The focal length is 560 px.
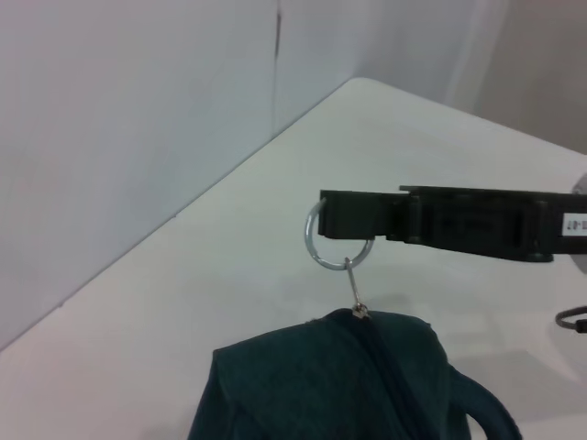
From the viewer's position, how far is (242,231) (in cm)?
52.8

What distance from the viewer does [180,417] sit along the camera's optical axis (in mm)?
390

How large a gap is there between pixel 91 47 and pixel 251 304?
23.1 centimetres

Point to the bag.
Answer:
[339, 386]

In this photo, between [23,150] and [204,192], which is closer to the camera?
[23,150]

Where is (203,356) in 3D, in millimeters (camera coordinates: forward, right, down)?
(427, -64, 102)

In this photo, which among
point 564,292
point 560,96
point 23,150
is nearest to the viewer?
point 23,150

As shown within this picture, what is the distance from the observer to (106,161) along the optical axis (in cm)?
41.9

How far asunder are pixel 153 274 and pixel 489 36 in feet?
3.553

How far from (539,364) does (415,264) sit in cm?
13.0

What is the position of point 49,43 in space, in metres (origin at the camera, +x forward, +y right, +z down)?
(0.330, -0.139, -0.105)

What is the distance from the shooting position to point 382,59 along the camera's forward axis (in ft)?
2.658

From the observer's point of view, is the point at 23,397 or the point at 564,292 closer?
the point at 23,397

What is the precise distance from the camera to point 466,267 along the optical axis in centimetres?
52.1

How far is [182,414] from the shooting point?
39.2 cm

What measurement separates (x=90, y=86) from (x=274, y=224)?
0.735 feet

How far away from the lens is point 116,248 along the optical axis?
48.1cm

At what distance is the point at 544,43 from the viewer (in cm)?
122.9
